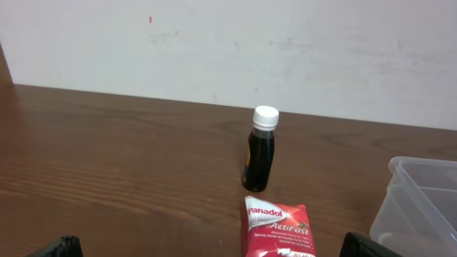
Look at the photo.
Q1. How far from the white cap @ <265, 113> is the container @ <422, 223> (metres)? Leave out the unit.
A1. 0.180

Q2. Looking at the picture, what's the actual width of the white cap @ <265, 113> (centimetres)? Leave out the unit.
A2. 2.8

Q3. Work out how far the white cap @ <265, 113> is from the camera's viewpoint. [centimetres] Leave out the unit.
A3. 32.1

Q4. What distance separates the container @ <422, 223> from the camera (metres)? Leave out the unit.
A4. 0.220

